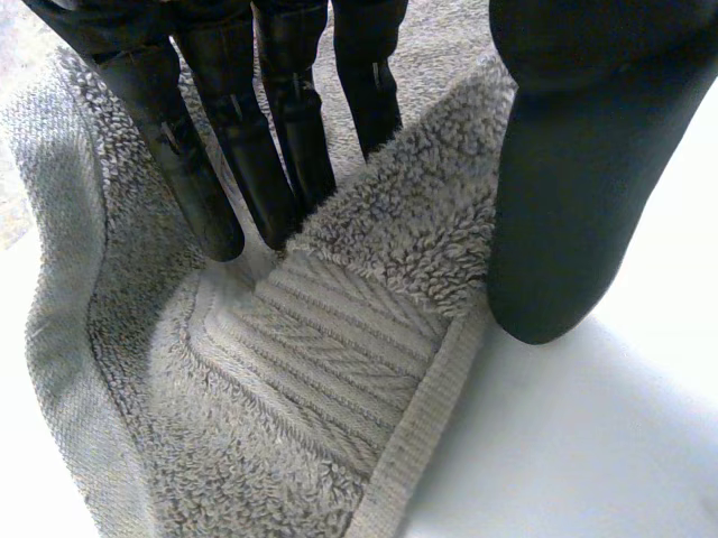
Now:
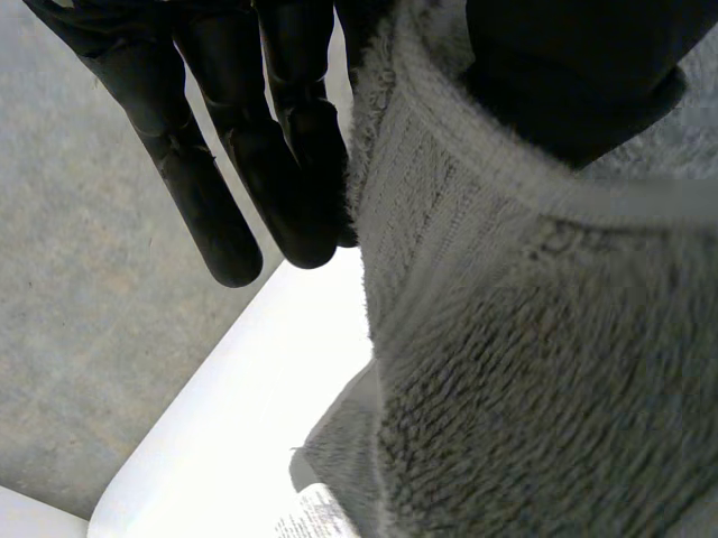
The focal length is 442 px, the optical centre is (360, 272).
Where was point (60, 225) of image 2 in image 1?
out of view
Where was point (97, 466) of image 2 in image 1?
out of view
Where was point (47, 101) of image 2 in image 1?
out of view
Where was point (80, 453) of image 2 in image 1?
out of view
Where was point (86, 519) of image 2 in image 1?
out of view
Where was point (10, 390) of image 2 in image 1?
out of view
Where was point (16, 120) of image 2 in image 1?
out of view
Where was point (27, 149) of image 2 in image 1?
out of view
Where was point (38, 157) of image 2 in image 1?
out of view
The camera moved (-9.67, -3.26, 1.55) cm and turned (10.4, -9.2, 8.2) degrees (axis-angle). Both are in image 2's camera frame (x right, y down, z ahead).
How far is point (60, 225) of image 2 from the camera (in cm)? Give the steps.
Same point in image 1: out of view, so can't triangulate
Depth by eye ≈ 51.5 cm
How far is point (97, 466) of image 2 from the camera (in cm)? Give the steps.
Same point in image 1: out of view, so can't triangulate
Depth by eye ≈ 55.3 cm
